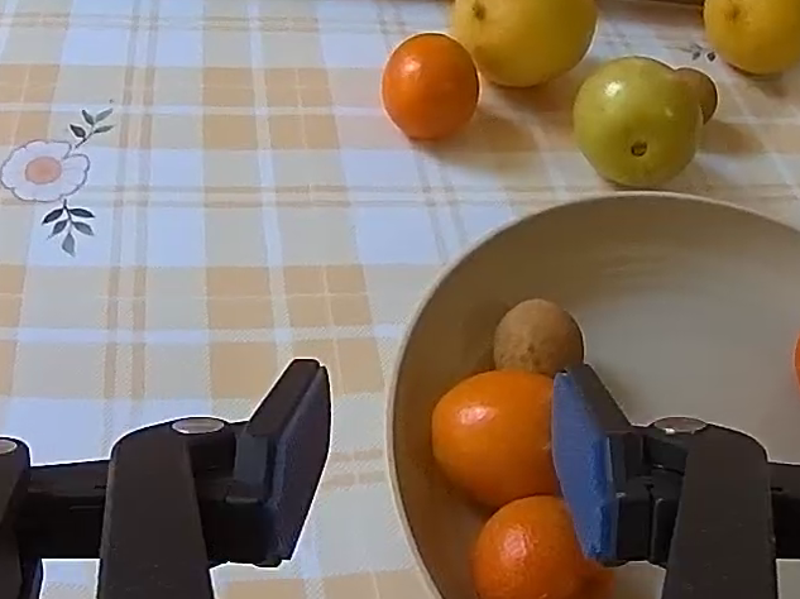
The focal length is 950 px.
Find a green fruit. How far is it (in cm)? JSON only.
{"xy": [638, 123], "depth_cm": 33.0}
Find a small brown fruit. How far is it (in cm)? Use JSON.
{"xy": [532, 340], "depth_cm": 25.6}
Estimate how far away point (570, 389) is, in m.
0.135
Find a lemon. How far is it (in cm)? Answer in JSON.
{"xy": [765, 9], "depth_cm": 40.3}
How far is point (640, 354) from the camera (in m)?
0.285
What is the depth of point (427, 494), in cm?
21.7
